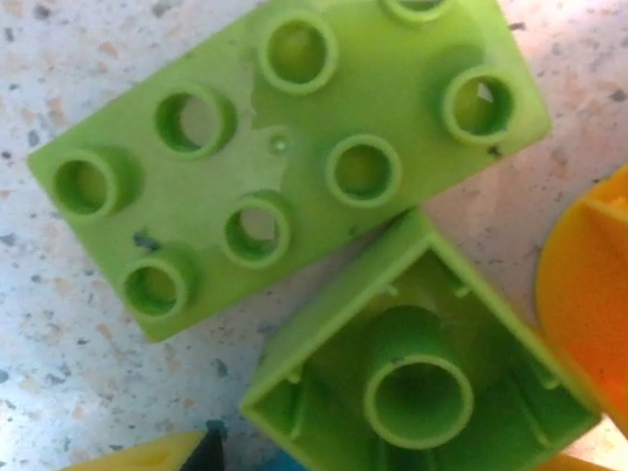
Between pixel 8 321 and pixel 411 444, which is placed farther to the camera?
pixel 8 321

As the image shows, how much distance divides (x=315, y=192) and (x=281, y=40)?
1.9 cm

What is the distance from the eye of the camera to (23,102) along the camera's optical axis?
81 millimetres

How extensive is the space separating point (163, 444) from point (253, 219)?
38 mm

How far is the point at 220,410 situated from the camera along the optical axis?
0.091 metres

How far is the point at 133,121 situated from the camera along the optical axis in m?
0.070

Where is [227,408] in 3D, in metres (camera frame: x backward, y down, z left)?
(-0.091, 0.030, 0.015)

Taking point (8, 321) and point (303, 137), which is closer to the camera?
point (303, 137)

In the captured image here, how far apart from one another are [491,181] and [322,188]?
0.026 meters

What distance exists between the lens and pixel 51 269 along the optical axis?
0.087 m

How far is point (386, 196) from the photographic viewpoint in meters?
0.067

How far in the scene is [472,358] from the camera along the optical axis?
0.234 feet

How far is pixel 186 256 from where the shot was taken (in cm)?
7.4

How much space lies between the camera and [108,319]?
8.8cm

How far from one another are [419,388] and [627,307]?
0.032 m

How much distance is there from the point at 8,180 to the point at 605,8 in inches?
3.56

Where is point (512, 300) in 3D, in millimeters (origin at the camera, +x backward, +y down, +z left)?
(-82, 10, -31)

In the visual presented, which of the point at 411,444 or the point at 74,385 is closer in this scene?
the point at 411,444

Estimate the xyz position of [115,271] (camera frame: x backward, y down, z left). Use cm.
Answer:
(-7.5, 0.5, 2.8)

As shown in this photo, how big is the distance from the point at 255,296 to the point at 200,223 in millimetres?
18

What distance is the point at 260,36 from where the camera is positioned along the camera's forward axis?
6.4 cm
